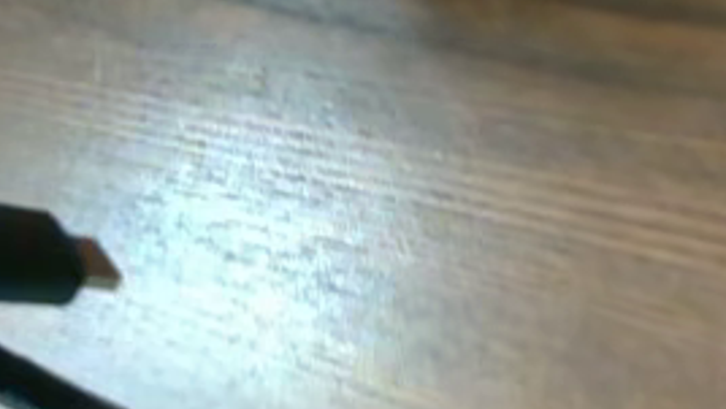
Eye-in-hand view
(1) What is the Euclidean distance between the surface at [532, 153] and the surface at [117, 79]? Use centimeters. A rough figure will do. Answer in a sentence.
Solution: The vector from the surface at [532, 153] to the surface at [117, 79] has a length of 9 centimeters.
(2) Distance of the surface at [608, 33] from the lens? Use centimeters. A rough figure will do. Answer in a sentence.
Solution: In this image, the depth of the surface at [608, 33] is roughly 11 centimeters.
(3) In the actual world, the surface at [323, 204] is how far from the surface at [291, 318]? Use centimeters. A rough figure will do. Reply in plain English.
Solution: Straight-line distance, the surface at [323, 204] to the surface at [291, 318]: 3 centimeters.
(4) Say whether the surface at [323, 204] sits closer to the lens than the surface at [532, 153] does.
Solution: no
